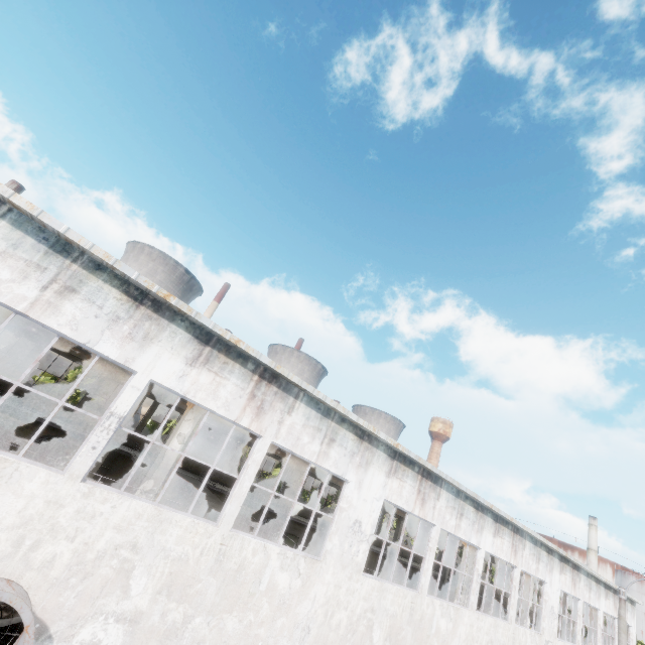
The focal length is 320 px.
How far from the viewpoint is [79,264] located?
786 centimetres

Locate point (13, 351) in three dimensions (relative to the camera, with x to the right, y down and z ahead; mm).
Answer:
(-67226, 6251, 70188)

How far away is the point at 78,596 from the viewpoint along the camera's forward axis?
279 inches

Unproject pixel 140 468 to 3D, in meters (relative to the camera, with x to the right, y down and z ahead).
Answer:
(-10.03, 8.03, 17.78)

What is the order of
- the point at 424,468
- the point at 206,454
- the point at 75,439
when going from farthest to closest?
the point at 206,454 → the point at 75,439 → the point at 424,468

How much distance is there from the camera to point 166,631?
795 centimetres

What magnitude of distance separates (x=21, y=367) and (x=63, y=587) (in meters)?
19.3

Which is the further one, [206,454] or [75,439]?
[206,454]

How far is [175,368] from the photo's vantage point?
8.84m

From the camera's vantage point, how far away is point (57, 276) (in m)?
7.59

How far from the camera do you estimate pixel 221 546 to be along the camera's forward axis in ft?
29.3

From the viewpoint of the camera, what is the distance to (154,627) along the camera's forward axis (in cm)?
781

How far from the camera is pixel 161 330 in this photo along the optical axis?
8758 mm

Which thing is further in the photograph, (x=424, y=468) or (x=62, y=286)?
(x=424, y=468)

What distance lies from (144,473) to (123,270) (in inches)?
534

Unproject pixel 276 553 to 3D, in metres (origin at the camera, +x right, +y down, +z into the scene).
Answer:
(-1.40, 7.07, 9.85)

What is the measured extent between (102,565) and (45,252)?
7340mm

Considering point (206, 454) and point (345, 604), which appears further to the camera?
point (206, 454)

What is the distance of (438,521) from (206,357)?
12.8m

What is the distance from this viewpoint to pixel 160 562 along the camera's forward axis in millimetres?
8055

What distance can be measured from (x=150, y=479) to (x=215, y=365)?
478 centimetres

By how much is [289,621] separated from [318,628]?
1265 mm

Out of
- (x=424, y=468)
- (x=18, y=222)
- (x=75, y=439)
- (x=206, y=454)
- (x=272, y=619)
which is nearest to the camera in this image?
(x=18, y=222)
